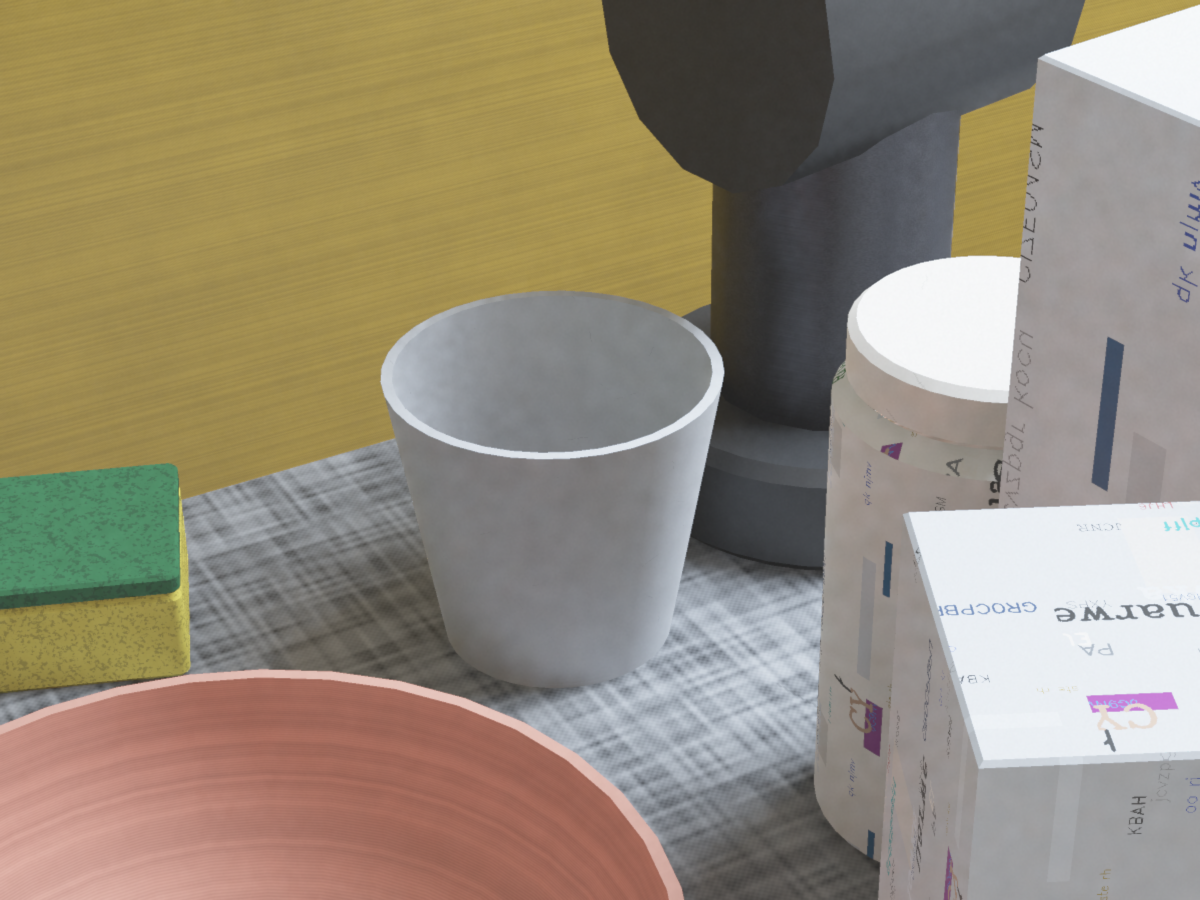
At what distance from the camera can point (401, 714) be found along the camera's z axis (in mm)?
554

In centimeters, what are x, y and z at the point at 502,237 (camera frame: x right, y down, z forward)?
(-4.2, -9.1, 104.4)

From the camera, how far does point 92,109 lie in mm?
922

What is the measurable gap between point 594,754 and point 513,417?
4.30 inches

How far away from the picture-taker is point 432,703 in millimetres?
549

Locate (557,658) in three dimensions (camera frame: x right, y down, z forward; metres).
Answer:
(-0.012, 0.057, 0.658)

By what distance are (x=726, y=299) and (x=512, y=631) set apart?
12.6cm

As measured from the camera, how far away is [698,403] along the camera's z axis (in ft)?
2.18

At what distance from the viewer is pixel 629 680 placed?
66.8 centimetres

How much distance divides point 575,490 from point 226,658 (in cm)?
12.5

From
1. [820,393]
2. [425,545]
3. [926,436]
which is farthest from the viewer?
[820,393]

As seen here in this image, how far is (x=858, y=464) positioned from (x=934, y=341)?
3.3cm

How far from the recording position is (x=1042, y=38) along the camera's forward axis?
2.219 ft

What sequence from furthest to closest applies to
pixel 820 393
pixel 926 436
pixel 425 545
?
pixel 820 393 > pixel 425 545 > pixel 926 436

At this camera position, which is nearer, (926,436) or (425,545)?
(926,436)

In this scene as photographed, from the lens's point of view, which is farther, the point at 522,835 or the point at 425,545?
the point at 425,545

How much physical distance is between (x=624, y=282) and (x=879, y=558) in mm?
549

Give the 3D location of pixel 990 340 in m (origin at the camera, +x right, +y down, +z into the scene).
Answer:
(0.087, -0.024, 0.540)

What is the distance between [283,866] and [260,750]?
28mm

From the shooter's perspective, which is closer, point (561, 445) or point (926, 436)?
point (926, 436)

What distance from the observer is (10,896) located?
0.54 metres

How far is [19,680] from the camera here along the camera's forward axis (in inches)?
26.08

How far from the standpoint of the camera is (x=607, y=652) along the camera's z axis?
66.1 cm
